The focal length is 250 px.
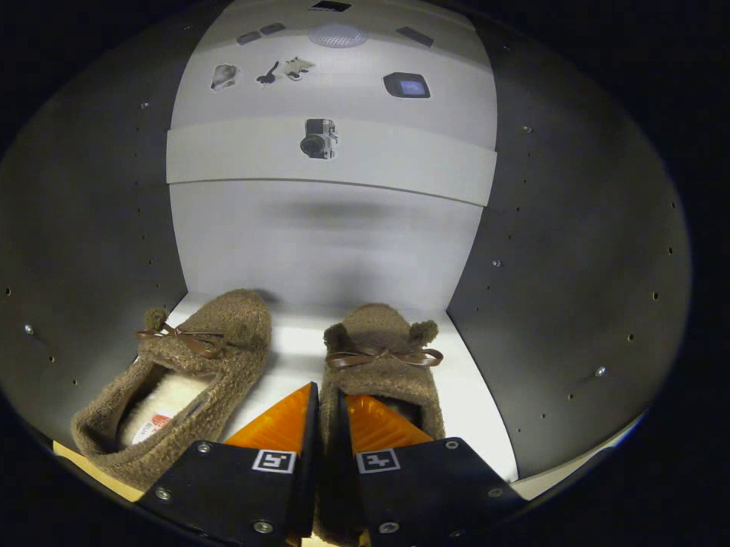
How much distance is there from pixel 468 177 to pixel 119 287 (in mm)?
345

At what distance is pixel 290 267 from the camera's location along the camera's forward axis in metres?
0.255

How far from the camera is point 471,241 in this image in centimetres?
26.0

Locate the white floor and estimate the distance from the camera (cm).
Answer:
(293, 357), 20.4 cm

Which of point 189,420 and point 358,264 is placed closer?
point 189,420

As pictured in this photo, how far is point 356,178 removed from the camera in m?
0.213

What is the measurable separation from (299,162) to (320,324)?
186 millimetres

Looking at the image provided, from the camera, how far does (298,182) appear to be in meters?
0.209

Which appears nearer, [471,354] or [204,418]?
[204,418]

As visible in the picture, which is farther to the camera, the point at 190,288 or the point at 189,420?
the point at 190,288

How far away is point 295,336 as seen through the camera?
0.229m

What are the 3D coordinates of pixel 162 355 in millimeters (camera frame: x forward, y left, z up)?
(103, 117, -56)

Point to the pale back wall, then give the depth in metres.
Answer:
(321, 243), 0.244 metres

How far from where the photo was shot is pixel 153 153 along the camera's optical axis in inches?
5.63

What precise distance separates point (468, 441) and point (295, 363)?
0.554ft

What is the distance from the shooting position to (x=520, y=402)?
14.3 cm

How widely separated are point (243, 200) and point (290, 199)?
46 millimetres

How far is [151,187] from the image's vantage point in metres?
0.158

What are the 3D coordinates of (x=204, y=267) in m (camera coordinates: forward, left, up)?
(0.244, 0.182, 0.009)
